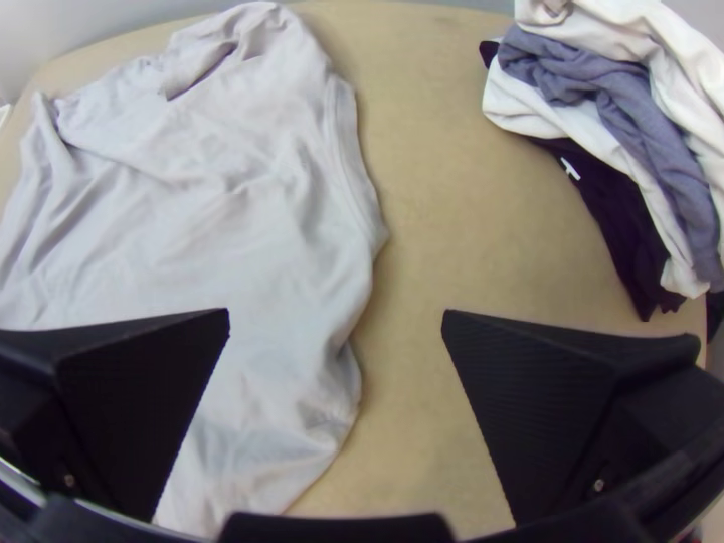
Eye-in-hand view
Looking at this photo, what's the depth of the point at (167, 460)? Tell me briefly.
About 6.7 cm.
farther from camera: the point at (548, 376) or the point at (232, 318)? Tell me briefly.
The point at (232, 318) is farther.
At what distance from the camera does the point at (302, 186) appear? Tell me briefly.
It's about 28.6 cm away.
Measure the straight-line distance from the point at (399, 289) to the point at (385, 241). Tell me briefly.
3.9 cm or so.
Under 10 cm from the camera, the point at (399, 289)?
No
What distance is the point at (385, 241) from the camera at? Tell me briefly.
It's roughly 27.1 cm from the lens.
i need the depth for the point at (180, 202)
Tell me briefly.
I'd estimate 29.3 cm.
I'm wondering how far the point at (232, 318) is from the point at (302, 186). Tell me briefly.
12.5 cm
